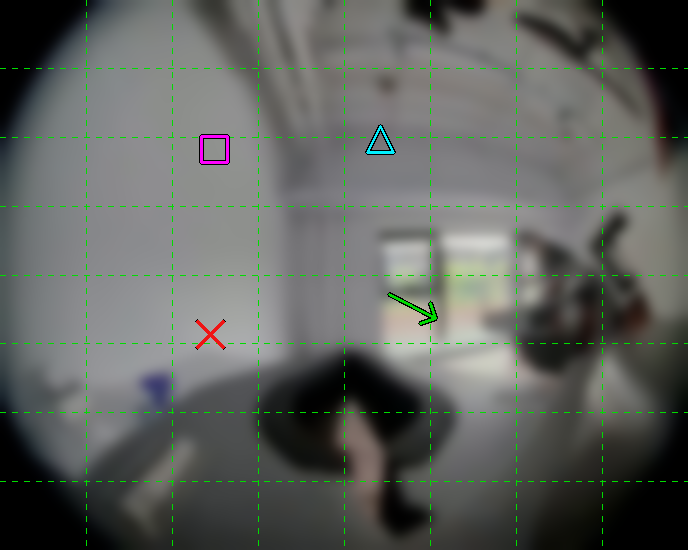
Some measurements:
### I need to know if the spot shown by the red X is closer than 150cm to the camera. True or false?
True

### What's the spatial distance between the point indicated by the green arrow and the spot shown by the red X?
253cm

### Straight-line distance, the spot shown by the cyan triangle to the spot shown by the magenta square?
211cm

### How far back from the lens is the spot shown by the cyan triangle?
190cm

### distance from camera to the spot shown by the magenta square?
68cm

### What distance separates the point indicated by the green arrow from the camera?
214cm

